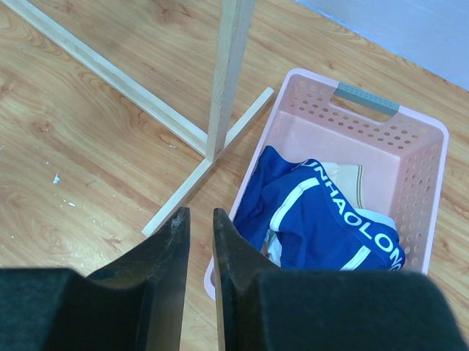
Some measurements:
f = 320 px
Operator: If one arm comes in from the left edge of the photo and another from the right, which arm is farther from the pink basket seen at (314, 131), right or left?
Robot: left
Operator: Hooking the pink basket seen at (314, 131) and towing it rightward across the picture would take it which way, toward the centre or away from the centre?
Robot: away from the centre
